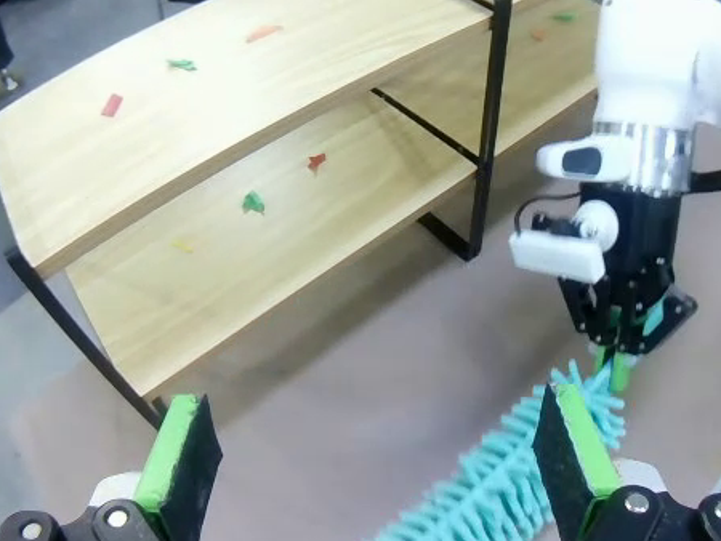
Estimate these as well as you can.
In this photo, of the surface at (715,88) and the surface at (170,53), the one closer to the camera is the surface at (715,88).
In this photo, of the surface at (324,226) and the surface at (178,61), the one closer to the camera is the surface at (178,61).
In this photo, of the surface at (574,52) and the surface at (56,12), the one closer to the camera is the surface at (574,52).
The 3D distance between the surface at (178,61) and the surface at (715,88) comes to 404 millimetres.
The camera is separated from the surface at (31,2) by 2996 millimetres.
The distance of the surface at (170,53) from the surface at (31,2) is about 3558 millimetres.
